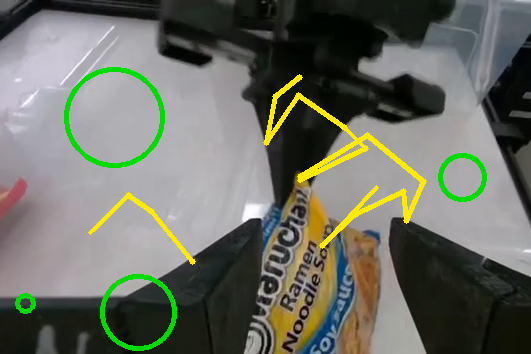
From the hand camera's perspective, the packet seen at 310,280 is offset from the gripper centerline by 50 mm down.
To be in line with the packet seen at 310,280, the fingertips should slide 4 mm left.
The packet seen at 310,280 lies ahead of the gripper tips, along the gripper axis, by 41 mm.
